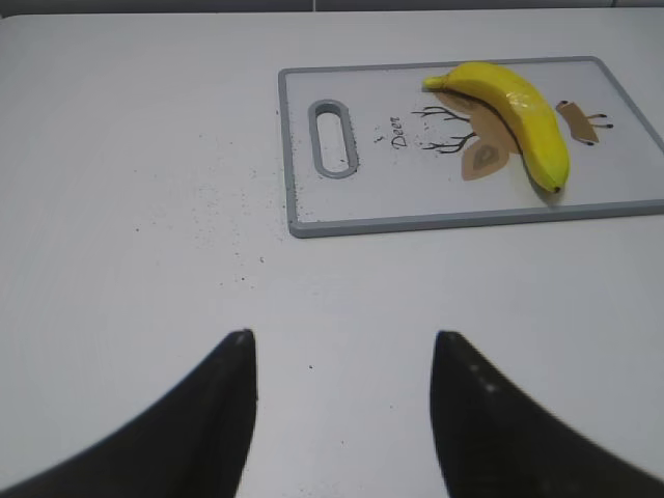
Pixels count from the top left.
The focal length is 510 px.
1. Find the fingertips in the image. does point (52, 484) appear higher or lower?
Lower.
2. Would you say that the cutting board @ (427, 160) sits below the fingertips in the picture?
No.
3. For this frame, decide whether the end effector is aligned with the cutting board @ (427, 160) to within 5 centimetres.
No.
